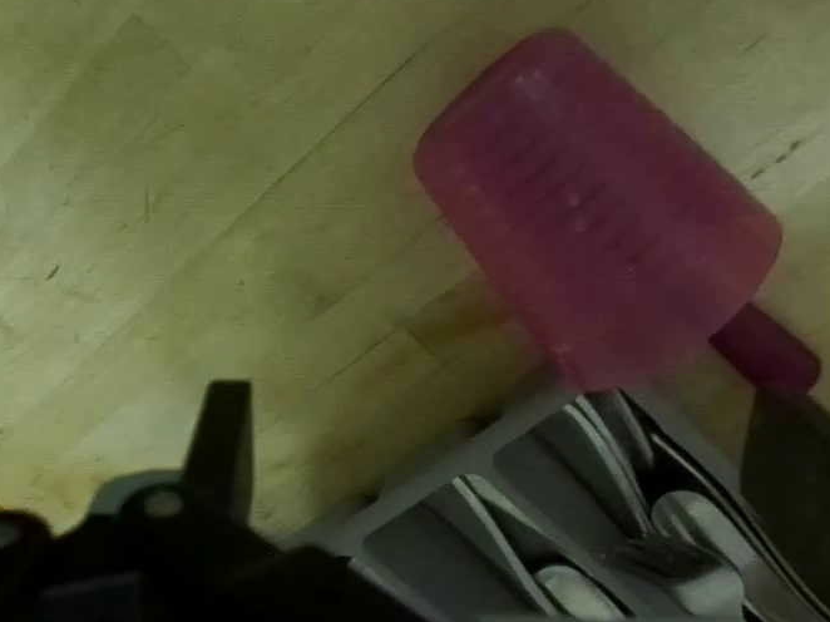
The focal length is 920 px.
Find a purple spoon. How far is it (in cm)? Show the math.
Pixel: (766, 351)
Endpoints: (747, 380), (790, 331)
Size in the image = sqrt((790 - 747)^2 + (380 - 331)^2) = 65 px
Actual size ≈ 2.2 cm
Depth = focal length * actual size / size in the image = 920 * 2.2 / 65 = 31.1 cm
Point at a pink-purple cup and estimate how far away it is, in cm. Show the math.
Pixel: (598, 212)
Endpoints: (523, 327), (723, 168)
Size in the image = sqrt((723 - 523)^2 + (327 - 168)^2) = 256 px
Actual size ≈ 6.8 cm
Depth = focal length * actual size / size in the image = 920 * 6.8 / 256 = 24.4 cm
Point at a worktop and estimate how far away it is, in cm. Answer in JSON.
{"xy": [114, 188], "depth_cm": 32.4}
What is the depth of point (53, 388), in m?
0.378
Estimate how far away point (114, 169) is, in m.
0.320
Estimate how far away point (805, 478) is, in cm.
14.0
